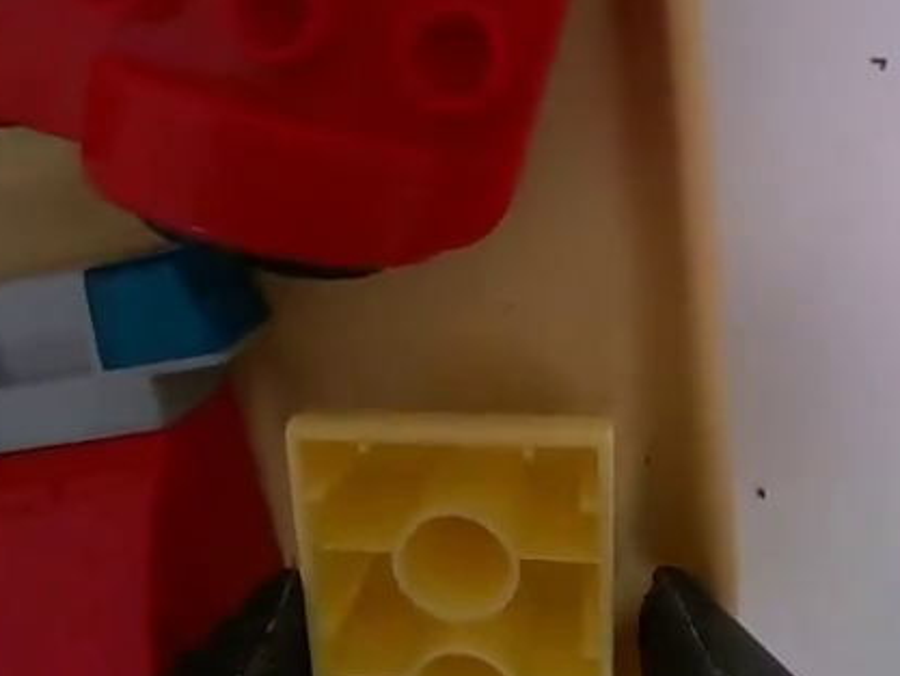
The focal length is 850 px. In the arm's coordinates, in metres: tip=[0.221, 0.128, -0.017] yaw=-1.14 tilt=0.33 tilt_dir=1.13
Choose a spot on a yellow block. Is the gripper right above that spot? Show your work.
Yellow block: at (564, 597)
Spot straight below the gripper: (473, 618)
Gap right in the image ≈ 0.011 m
Gap up in the image ≈ 0.006 m
Image right, in the arm's axes = (cos(yaw), sin(yaw)) = (cos(-1.14), sin(-1.14)) = (0.418, -0.909)
Image up, in the arm's axes = (-sin(yaw), cos(yaw)) = (0.909, 0.418)
Move = gap right * image right + gap up * image up = 0.011 * (0.418, -0.909) + 0.006 * (0.909, 0.418) = (0.010, -0.007) m
Target = tip + move = (0.221, 0.128) + (0.010, -0.007) = (0.231, 0.121) m
Distance to move = sqrt(0.010^2 + (-0.007)^2) = 0.012 m
Lined up (within 0.02 m)? 0.012 < 0.02, so yes
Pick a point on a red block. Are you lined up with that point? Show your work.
Red block: at (31, 588)
Spot straight below the gripper: (473, 618)
Gap right in the image ≈ -0.045 m
Gap up in the image ≈ 0.007 m
Image right, in the arm's axes = (cos(yaw), sin(yaw)) = (cos(-1.14), sin(-1.14)) = (0.418, -0.909)
Image up, in the arm's axes = (-sin(yaw), cos(yaw)) = (0.909, 0.418)
Move = gap right * image right + gap up * image up = -0.045 * (0.418, -0.909) + 0.007 * (0.909, 0.418) = (-0.012, 0.044) m
Target = tip + move = (0.221, 0.128) + (-0.012, 0.044) = (0.209, 0.172) m
Distance to move = sqrt((-0.012)^2 + 0.044^2) = 0.046 m
Lined up (within 0.02 m)? 0.046 >= 0.02, so no
